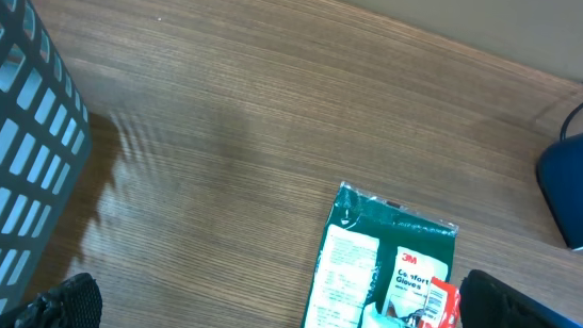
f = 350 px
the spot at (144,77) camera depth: 37 centimeters
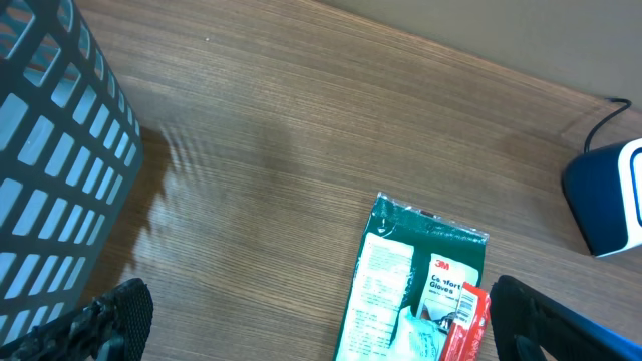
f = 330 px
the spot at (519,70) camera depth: 45 centimeters
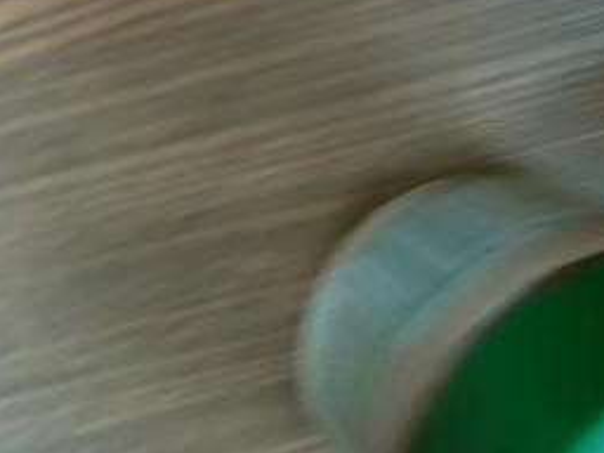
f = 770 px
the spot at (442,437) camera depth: 9 centimeters
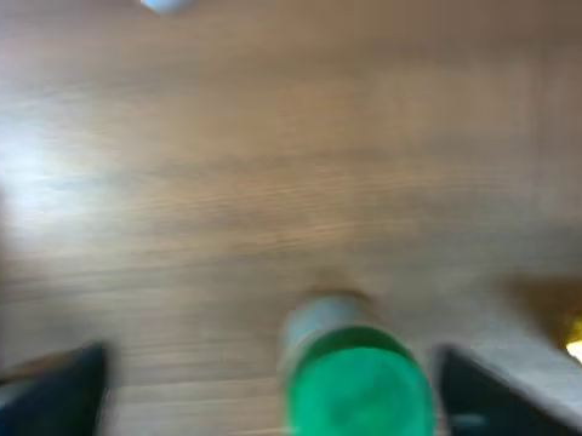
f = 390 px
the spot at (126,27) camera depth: 23 centimeters
